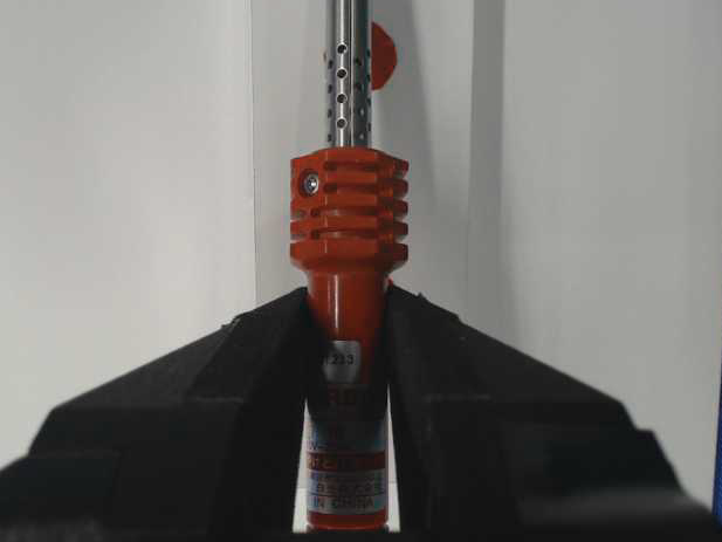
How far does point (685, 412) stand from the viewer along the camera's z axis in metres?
0.228

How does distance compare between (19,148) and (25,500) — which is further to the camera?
(19,148)

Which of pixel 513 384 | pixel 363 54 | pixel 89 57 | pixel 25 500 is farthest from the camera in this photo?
pixel 89 57

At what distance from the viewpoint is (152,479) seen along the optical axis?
6.9cm

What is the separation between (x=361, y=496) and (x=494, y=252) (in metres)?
0.092

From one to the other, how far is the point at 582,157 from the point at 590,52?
0.093 ft

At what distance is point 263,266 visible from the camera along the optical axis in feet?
0.631

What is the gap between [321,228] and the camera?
0.147 meters

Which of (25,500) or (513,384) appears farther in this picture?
(513,384)

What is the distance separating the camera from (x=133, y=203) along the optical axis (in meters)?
0.199

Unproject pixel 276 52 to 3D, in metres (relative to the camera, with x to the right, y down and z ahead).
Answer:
(-0.021, -0.054, 0.189)

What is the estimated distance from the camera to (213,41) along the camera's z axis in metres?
0.196

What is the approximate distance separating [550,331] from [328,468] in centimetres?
9.8

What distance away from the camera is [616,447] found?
0.240ft

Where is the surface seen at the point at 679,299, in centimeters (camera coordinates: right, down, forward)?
(9.3, 0.8, 22.3)

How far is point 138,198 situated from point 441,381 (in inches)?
5.24

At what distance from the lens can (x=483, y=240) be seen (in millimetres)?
212

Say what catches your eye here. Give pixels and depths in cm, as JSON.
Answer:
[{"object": "soldering iron", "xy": [345, 331], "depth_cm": 14.6}]
